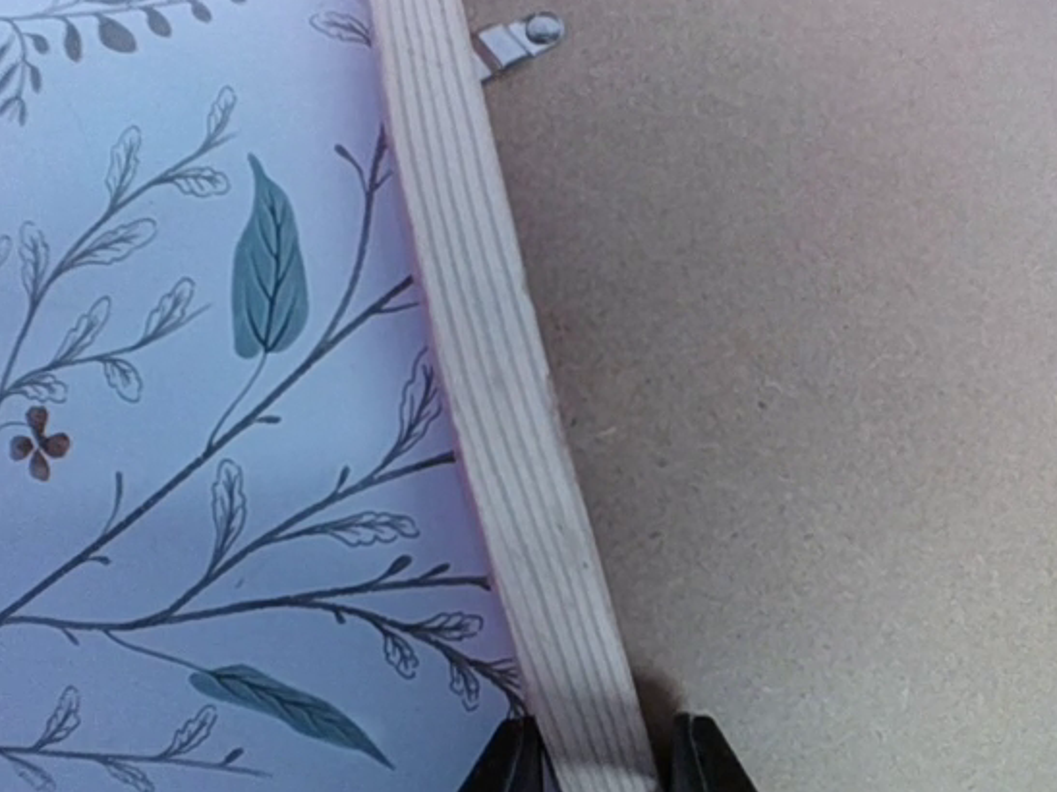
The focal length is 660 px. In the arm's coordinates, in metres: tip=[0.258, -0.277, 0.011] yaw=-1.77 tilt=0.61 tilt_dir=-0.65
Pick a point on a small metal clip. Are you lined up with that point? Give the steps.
Small metal clip: pixel (501, 45)
Spot straight below the gripper: (607, 745)
Error right in the picture ≈ -0.018 m
Error up in the picture ≈ 0.119 m
Picture right, in the arm's axes = (cos(yaw), sin(yaw)) = (cos(-1.77), sin(-1.77)) = (-0.198, -0.980)
Picture up, in the arm's axes = (-sin(yaw), cos(yaw)) = (0.980, -0.198)
Move = error right × picture right + error up × picture up = -0.018 × (-0.198, -0.980) + 0.119 × (0.980, -0.198) = (0.120, -0.006) m
New position = tip + move = (0.258, -0.277) + (0.120, -0.006) = (0.378, -0.283) m
Length of the move = √(0.120² + (-0.006)²) = 0.120 m
Lined up (within 0.02 m)? 0.120 ≥ 0.02, so no
